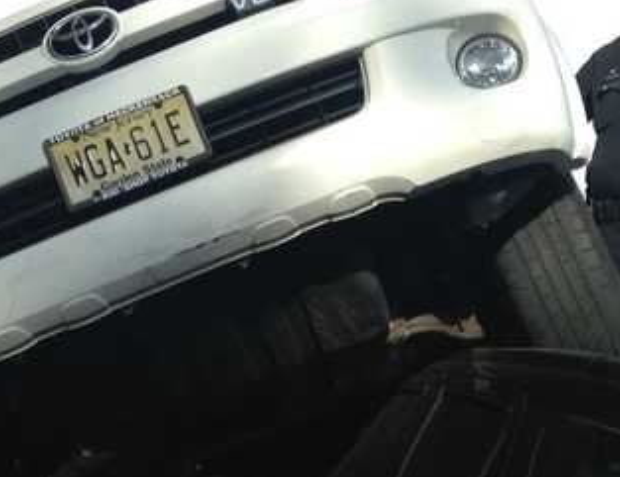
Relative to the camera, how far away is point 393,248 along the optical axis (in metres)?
4.01

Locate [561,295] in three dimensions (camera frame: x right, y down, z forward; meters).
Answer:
(0.70, 0.16, 3.78)

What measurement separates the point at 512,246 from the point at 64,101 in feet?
4.32

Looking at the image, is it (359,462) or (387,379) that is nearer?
(359,462)

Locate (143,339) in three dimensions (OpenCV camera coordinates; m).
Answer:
(-0.47, 0.29, 3.76)

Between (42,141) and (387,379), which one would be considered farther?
(387,379)

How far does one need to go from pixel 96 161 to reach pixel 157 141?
17cm

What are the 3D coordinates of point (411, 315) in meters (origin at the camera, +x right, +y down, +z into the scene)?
(0.32, 0.24, 4.20)

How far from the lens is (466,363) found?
304 cm

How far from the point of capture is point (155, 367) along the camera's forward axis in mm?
3748

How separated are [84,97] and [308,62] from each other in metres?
0.59

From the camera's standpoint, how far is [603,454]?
2.20 meters

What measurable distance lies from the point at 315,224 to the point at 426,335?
3.25 feet

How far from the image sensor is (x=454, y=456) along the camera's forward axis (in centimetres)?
276

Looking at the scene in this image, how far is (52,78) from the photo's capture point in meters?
3.57

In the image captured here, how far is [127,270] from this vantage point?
11.1 ft

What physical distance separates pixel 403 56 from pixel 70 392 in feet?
4.43

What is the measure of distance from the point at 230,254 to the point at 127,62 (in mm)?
626

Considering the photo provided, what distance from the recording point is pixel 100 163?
3.45 metres

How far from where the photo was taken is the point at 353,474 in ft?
11.1
